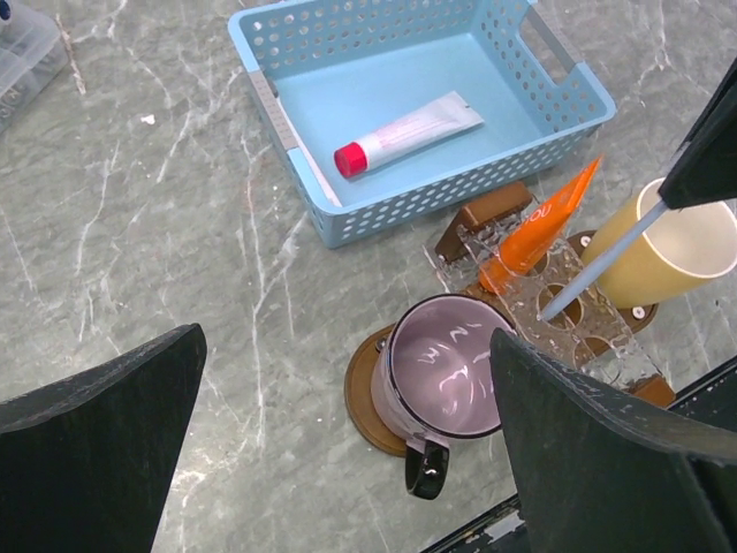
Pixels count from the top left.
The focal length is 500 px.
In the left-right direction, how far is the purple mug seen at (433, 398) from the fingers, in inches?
Just about 2.2 in to the right.

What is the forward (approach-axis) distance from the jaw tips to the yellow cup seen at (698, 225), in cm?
It's 19.3 cm.

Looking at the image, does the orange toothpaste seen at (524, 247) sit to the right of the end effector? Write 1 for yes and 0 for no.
1

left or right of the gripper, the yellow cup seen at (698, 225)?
Hmm, right.

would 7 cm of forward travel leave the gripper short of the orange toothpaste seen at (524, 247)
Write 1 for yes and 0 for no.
1

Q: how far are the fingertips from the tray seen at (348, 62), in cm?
44.8 cm.

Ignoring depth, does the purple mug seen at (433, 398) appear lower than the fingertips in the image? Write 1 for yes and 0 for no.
1.

